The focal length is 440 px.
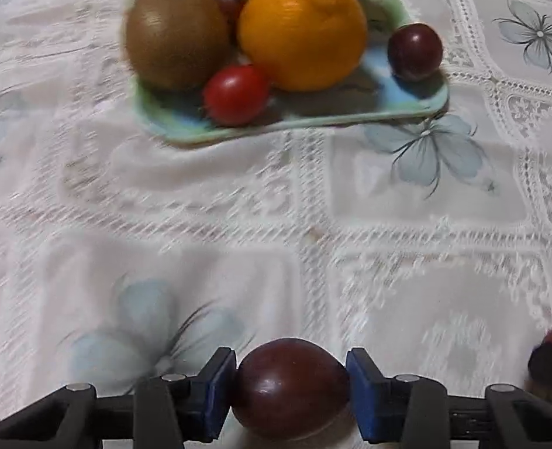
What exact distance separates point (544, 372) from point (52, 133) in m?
0.26

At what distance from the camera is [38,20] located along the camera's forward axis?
24.4cm

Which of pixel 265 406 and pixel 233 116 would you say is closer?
pixel 265 406

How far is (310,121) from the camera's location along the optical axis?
0.750 ft

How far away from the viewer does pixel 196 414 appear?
0.10m

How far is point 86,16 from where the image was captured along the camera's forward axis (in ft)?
0.81

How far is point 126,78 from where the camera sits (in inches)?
9.07

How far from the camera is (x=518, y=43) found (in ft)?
0.95

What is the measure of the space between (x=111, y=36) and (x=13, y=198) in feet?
0.40

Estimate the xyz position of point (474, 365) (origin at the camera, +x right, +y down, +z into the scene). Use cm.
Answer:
(9.2, 6.5, 18.0)

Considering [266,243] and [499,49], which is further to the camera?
[499,49]

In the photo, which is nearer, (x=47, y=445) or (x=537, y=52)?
(x=47, y=445)

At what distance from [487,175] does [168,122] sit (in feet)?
0.59

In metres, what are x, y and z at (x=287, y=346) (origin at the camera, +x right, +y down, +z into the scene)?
(0.004, 0.039, 0.137)

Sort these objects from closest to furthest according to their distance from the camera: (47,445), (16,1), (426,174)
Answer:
(47,445) < (426,174) < (16,1)

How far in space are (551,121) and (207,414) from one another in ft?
0.96

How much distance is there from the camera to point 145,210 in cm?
20.1

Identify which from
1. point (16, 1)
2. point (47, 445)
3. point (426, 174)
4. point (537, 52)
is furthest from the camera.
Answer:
point (537, 52)

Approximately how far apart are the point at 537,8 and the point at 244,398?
387 millimetres

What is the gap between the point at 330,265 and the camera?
0.659 feet

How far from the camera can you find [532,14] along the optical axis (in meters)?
0.29

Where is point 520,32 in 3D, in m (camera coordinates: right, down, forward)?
(0.197, -0.162, 0.293)

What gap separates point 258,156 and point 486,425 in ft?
0.55
